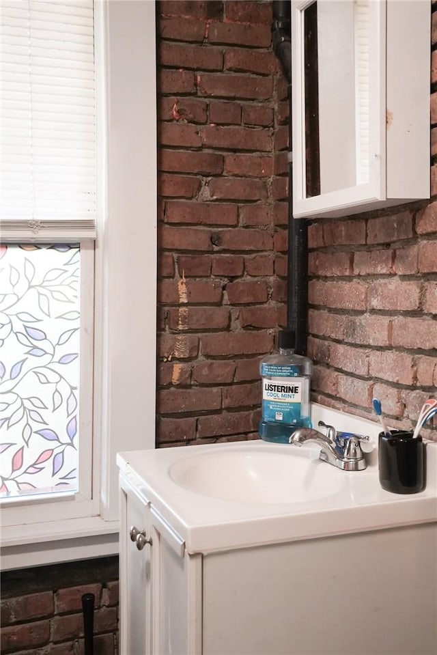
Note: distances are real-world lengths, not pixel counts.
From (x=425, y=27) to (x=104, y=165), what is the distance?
873mm

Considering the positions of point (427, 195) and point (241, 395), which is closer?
point (427, 195)

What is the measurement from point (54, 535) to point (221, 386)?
60cm

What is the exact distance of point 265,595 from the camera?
1.14 meters

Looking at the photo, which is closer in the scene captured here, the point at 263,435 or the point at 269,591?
the point at 269,591

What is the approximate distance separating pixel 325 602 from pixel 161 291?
0.95m

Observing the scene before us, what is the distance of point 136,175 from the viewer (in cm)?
178

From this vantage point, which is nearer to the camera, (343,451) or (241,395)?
(343,451)

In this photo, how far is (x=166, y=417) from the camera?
1.86 metres

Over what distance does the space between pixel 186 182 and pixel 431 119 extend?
724 mm

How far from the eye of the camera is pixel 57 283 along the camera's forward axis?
1.81 metres

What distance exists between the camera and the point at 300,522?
1154 mm

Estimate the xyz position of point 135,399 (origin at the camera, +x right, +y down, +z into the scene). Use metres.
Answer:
(-0.23, 0.19, 1.80)

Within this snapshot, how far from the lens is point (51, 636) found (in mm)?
1788

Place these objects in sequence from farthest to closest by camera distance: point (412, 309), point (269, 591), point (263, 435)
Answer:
point (263, 435) → point (412, 309) → point (269, 591)

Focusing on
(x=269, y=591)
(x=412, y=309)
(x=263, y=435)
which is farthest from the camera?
(x=263, y=435)

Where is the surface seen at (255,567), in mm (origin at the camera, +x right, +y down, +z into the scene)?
(63, 411, 1137)

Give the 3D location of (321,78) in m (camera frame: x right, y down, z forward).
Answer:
(0.24, -0.58, 1.54)

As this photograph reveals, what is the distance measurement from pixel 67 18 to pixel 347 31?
0.78 m

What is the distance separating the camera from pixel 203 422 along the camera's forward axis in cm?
189

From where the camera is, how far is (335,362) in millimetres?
1714

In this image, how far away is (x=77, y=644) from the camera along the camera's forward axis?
181 cm

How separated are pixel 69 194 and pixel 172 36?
0.52 meters
